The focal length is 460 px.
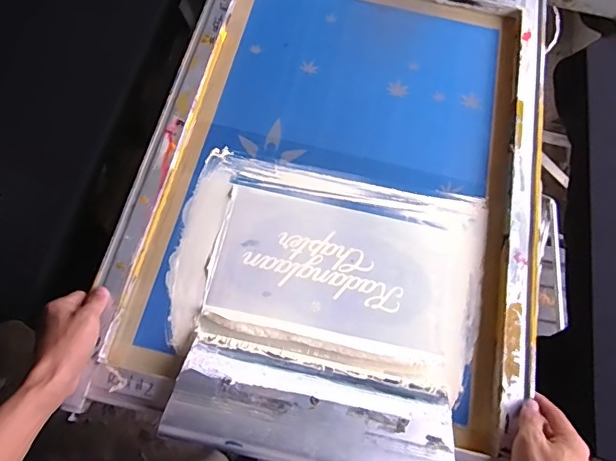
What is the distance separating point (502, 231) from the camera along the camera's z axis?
626 mm

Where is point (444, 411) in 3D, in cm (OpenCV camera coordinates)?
(15.4, 20.3, 54.2)

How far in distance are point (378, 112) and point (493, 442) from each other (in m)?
0.454

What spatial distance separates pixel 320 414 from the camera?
0.517 m

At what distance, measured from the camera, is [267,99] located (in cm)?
68.2

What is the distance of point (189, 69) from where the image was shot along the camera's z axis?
67.0cm

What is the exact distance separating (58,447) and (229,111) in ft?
3.790

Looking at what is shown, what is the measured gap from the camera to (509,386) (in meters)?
0.556

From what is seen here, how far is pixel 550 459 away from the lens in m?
0.477

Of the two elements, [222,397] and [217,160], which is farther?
[217,160]

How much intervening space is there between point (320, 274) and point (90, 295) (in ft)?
0.914

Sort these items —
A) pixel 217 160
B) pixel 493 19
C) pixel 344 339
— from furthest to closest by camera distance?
pixel 493 19 > pixel 217 160 > pixel 344 339

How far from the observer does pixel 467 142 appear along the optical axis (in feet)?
2.221

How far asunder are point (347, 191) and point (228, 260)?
0.189 meters

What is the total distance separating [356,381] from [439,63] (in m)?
0.491

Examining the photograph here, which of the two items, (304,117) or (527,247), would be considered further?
(304,117)

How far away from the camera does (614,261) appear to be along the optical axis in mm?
628

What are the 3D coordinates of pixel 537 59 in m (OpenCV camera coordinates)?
(0.355, -0.267, 0.701)

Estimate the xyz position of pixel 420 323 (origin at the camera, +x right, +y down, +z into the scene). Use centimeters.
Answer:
(14.2, 11.5, 59.5)

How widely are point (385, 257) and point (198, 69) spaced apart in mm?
385

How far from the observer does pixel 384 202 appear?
646mm

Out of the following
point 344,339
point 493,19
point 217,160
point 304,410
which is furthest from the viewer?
point 493,19

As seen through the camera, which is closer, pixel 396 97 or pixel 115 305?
pixel 115 305
